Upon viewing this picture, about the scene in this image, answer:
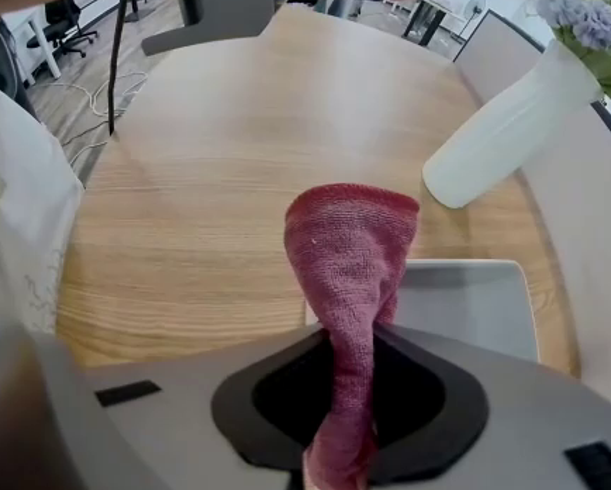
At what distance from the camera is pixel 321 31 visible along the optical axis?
38.1cm

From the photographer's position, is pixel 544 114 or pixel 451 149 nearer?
pixel 544 114

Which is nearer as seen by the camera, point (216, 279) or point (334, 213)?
point (334, 213)

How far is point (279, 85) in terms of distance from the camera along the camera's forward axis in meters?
0.286

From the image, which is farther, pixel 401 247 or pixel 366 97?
pixel 366 97

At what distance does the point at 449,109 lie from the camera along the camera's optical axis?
0.349 m

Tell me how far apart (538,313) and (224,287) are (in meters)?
0.457

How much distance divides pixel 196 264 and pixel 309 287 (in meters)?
0.138

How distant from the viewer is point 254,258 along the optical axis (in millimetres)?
203

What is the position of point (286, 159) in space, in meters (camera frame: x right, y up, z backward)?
(-0.025, 0.100, -0.242)

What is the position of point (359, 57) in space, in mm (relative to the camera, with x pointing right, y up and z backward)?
(99, 418, -358)

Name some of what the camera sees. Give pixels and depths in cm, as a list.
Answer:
- box (468,304): 12.8 cm
- red cloth (349,276): 9.6 cm

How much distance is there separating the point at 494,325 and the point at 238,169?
0.290 m

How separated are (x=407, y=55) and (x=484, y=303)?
2.176 feet

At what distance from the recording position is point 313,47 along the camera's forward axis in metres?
0.344

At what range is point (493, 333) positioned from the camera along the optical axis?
0.401 feet

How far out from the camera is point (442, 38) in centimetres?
233.7

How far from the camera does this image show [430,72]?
1.313 feet
